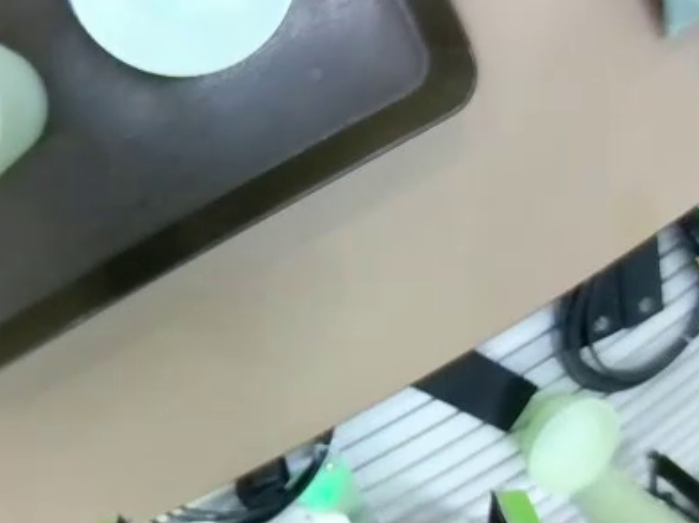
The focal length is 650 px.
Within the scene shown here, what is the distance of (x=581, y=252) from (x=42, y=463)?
410mm

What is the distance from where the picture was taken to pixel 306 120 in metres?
0.376

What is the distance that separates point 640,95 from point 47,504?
0.519 meters

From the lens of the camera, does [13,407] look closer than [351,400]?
Yes

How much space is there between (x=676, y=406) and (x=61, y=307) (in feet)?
2.387

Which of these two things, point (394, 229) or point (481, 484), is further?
point (481, 484)

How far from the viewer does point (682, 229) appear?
65.5cm

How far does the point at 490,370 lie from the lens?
0.629 meters

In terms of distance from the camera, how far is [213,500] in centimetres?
56.1

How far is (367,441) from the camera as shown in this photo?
624 millimetres

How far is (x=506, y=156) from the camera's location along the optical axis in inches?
16.66

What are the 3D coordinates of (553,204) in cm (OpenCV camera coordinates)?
(14.4, -4.1, 44.3)

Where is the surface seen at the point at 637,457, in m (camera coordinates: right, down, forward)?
(0.376, 0.244, 0.758)

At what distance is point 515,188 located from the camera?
43.2 centimetres

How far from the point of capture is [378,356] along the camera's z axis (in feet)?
1.435

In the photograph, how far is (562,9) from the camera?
40.6 cm

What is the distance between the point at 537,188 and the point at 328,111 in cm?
15.8

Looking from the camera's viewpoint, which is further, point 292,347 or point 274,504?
point 274,504

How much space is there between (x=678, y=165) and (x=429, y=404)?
1.069ft

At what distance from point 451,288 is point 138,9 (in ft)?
0.876

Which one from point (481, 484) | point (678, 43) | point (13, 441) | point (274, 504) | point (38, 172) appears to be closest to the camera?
point (38, 172)

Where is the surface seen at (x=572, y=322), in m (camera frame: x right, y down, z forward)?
(0.230, 0.060, 0.641)

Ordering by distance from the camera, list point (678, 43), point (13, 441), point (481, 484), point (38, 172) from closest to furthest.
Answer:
point (38, 172) < point (13, 441) < point (678, 43) < point (481, 484)
